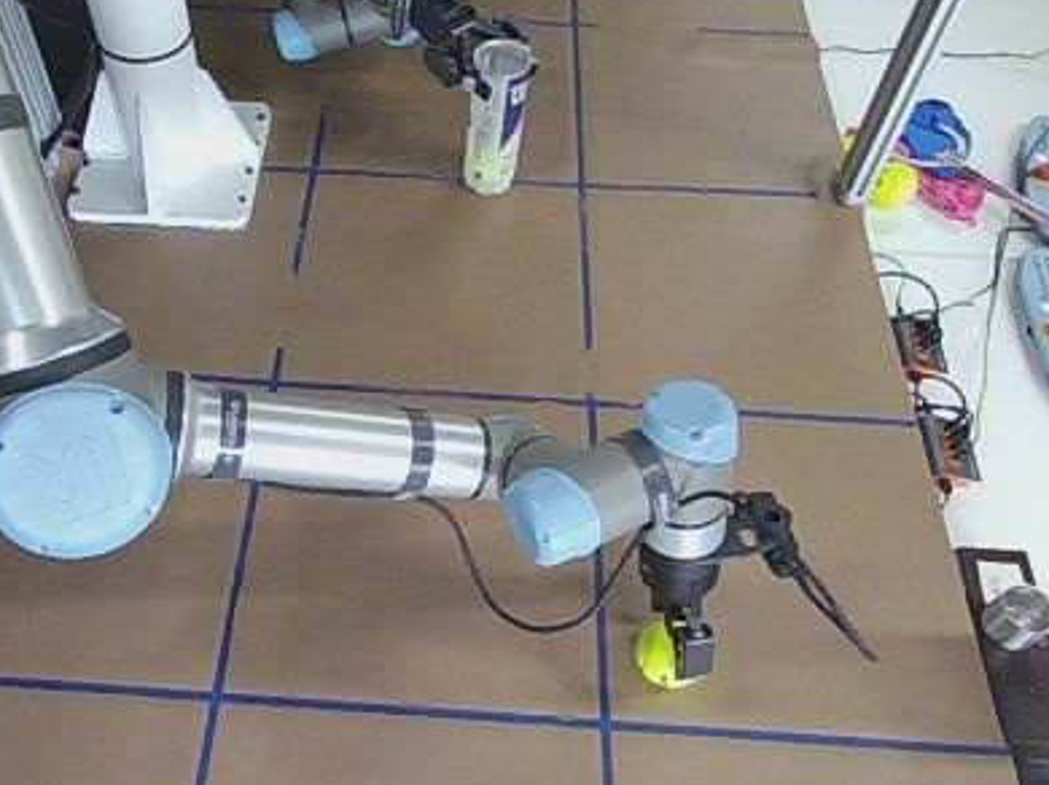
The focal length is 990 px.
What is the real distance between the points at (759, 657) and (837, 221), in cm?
69.2
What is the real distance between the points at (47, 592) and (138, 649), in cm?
12.5
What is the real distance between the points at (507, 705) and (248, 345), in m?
0.569
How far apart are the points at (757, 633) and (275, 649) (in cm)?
51.6
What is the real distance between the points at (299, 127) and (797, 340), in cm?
80.1
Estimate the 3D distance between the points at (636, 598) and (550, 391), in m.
0.290
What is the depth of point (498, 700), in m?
1.022
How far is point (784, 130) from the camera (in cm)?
154.7
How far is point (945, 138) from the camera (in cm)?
166.8
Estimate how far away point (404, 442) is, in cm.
84.8
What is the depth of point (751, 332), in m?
1.306
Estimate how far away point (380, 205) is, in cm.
144.2
